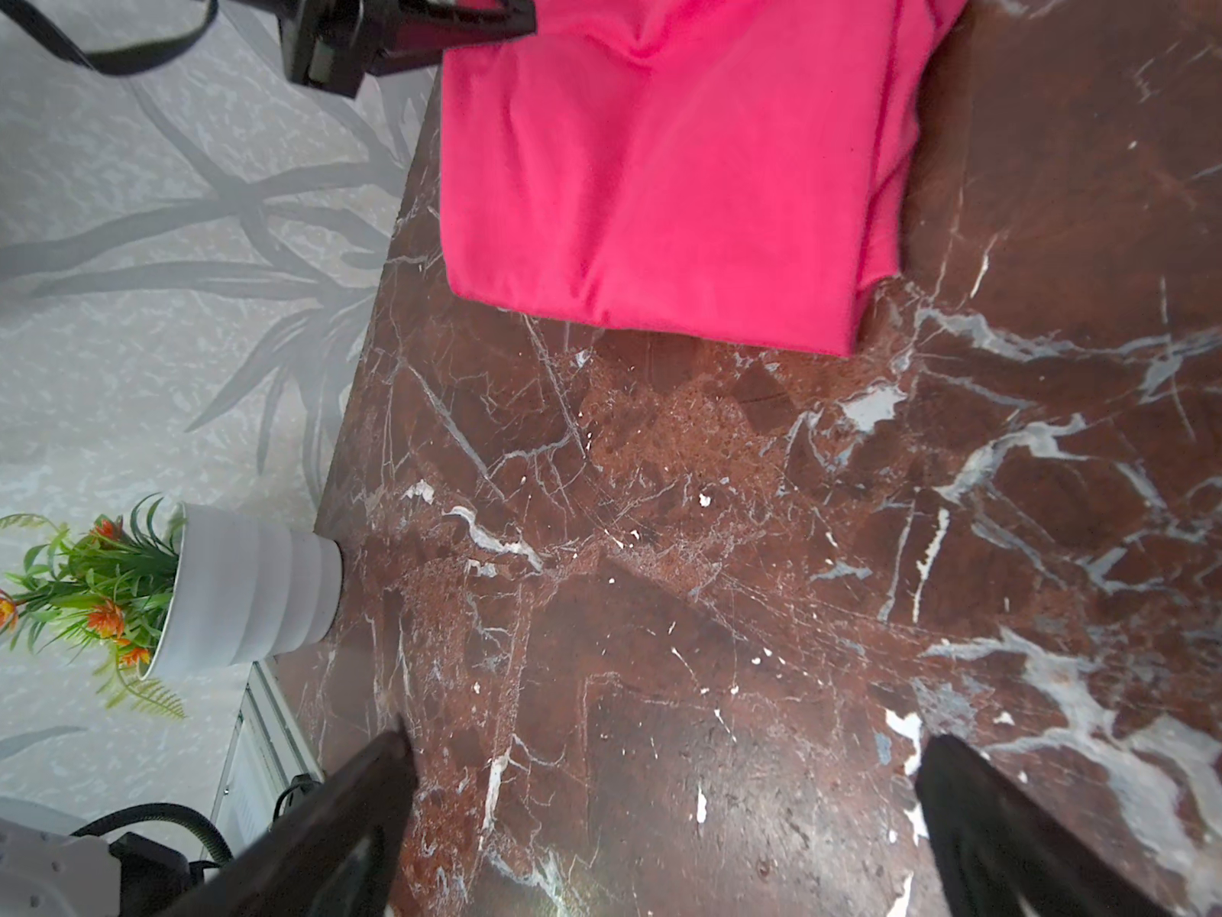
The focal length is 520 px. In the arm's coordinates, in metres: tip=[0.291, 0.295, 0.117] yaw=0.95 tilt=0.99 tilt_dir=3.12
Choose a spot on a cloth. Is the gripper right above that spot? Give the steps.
Cloth: pixel (675, 147)
Spot straight below the gripper: (864, 697)
Offset right in the picture ~ -0.044 m
Offset up in the picture ~ 0.214 m
Picture right, in the arm's axes = (cos(yaw), sin(yaw)) = (cos(0.95), sin(0.95)) = (0.582, 0.813)
Picture up, in the arm's axes = (-sin(yaw), cos(yaw)) = (-0.813, 0.582)
Move = offset right * picture right + offset up * picture up = -0.044 * (0.582, 0.813) + 0.214 * (-0.813, 0.582) = (-0.200, 0.089) m
New position = tip + move = (0.291, 0.295) + (-0.200, 0.089) = (0.091, 0.384) m
Distance to move = sqrt((-0.200)**2 + 0.089**2) = 0.219 m
Lined up (within 0.02 m)? 0.219 >= 0.02, so no
